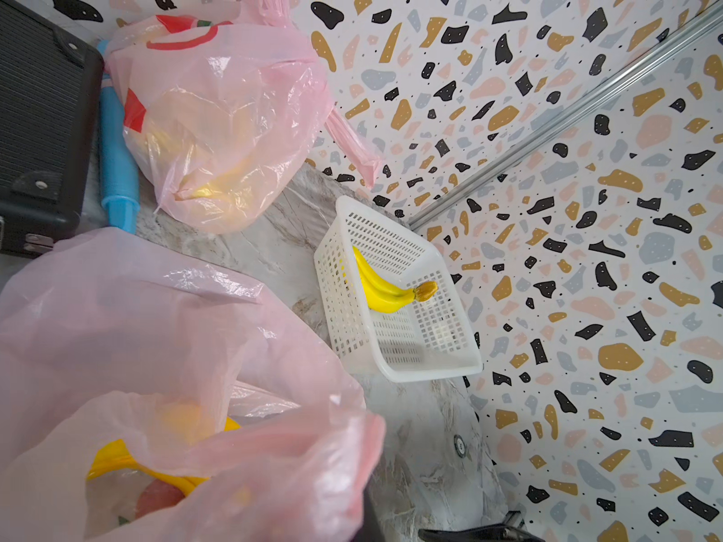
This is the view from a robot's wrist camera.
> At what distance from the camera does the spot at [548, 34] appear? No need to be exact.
23 inches
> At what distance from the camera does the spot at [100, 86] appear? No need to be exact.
11 inches
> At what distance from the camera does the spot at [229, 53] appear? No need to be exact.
11 inches
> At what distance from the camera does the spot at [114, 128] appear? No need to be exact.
11 inches
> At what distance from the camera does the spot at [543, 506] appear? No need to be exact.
27 inches
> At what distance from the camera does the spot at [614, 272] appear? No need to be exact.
27 inches
